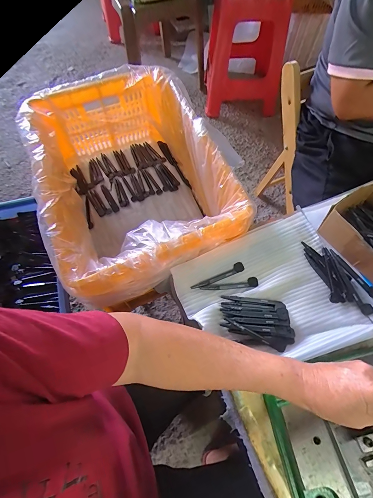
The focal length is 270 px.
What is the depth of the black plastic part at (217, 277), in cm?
45.4
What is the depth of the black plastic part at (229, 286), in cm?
45.0
